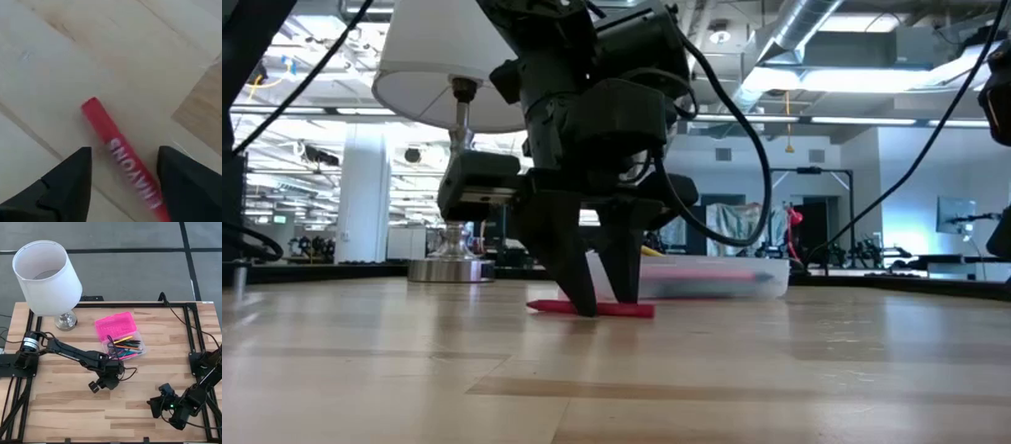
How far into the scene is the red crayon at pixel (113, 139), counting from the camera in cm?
around 10.3cm
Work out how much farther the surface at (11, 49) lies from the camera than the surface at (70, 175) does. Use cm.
around 3.4cm
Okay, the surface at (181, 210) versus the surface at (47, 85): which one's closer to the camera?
the surface at (181, 210)
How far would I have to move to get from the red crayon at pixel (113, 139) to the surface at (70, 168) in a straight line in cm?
around 2.6cm
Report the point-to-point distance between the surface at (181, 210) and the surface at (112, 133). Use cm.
around 3.7cm
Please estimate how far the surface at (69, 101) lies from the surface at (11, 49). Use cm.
around 3.4cm
